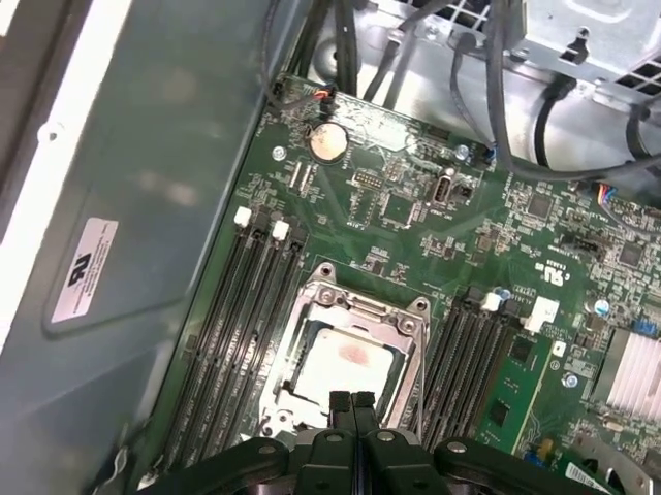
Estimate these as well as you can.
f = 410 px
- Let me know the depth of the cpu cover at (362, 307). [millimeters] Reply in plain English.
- Measured from the camera, the cpu cover at (362, 307) is 219 millimeters away.
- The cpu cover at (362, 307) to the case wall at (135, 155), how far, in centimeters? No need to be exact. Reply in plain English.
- The estimated distance from the case wall at (135, 155) to the cpu cover at (362, 307) is 14 centimeters.
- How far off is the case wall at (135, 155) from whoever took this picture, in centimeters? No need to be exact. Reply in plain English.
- From the lens, the case wall at (135, 155) is about 12 centimeters away.
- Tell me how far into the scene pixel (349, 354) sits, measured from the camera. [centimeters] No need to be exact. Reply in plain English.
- The distance from the camera to pixel (349, 354) is 22 centimeters.
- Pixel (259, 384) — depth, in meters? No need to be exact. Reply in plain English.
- Pixel (259, 384) has a depth from the camera of 0.22 meters.
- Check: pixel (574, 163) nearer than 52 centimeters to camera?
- Yes
